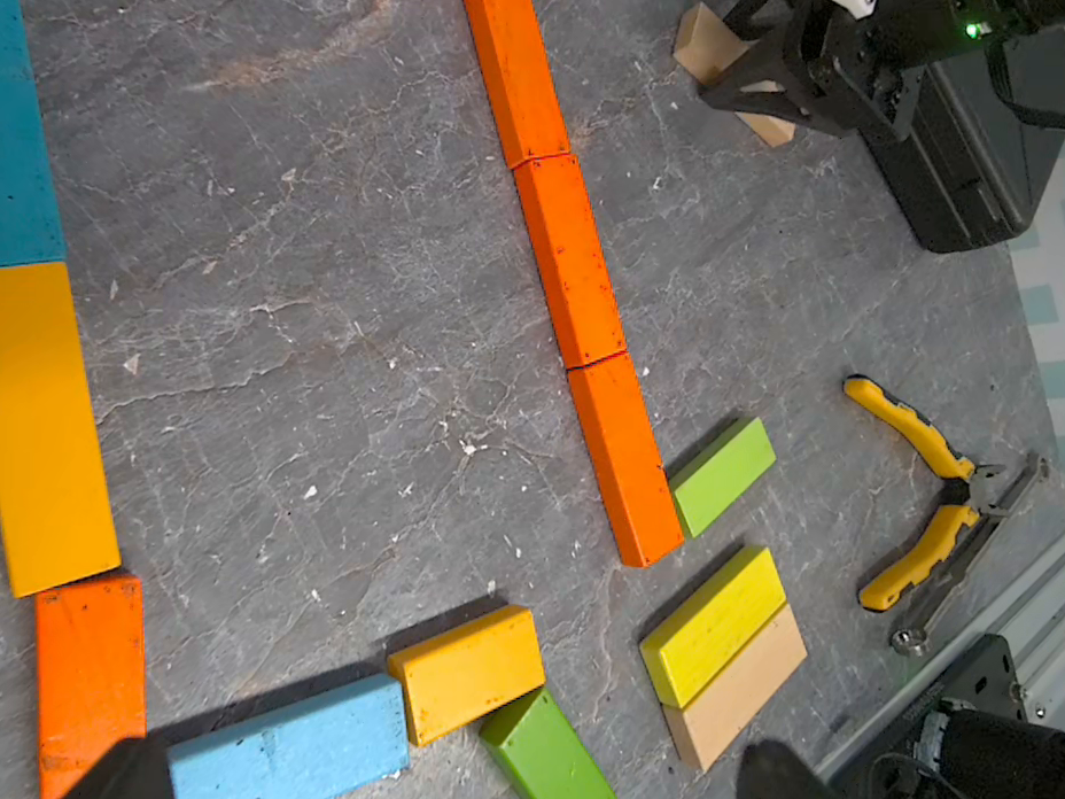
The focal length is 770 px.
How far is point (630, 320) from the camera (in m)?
0.380
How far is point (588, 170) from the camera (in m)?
0.378
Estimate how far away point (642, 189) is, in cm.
39.5
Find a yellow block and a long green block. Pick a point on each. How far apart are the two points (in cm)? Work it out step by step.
Yellow block: pixel (21, 319), depth: about 22.9 cm
Long green block: pixel (732, 463), depth: about 38.7 cm
Gap across the image: about 27.8 cm
Depth gap = 38.7 - 22.9 = 15.8 cm
Distance = sqrt(gap across the image^2 + depth gap^2) = sqrt(27.8^2 + 15.8^2) = 32.0 cm
